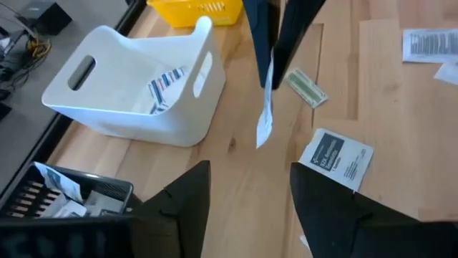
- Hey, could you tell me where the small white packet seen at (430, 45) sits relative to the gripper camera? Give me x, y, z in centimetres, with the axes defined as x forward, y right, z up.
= (25.4, 22.1, 9.5)
